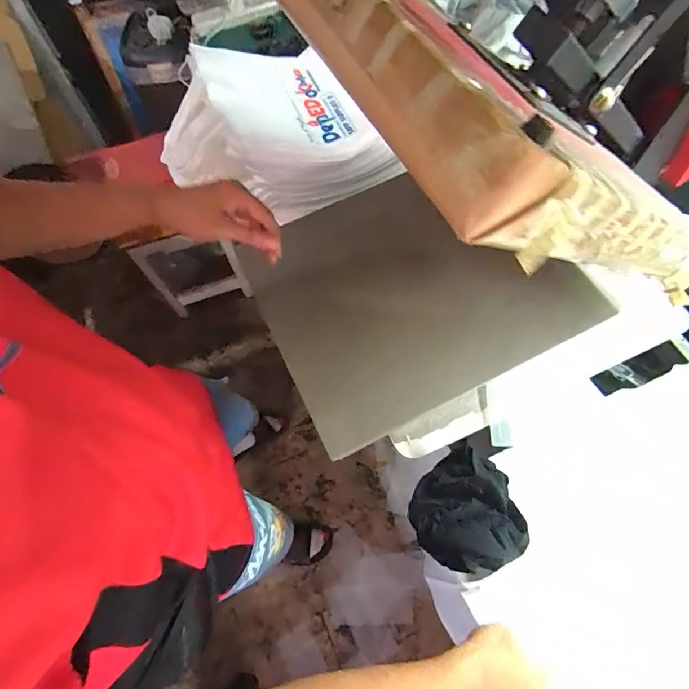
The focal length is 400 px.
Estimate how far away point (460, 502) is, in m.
0.535
